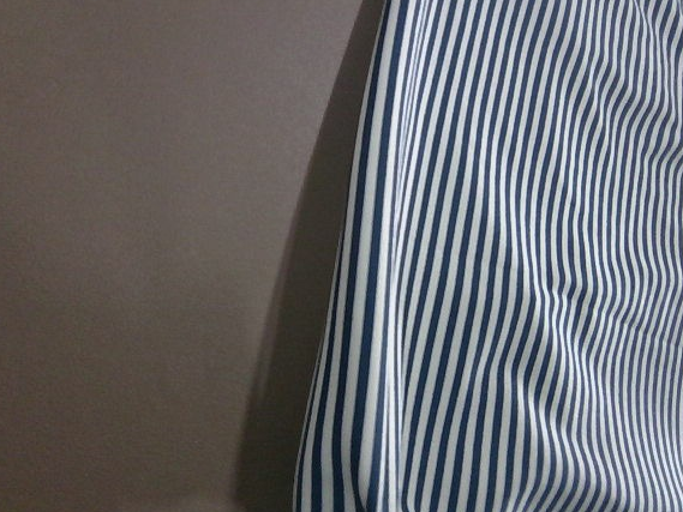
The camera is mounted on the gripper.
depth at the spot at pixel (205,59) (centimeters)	17.5
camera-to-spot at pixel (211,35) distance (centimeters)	17.7
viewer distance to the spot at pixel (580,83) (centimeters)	25.3
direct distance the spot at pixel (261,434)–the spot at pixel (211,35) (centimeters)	12.7
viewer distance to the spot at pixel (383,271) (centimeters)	17.2
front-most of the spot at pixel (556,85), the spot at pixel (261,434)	spot at pixel (261,434)
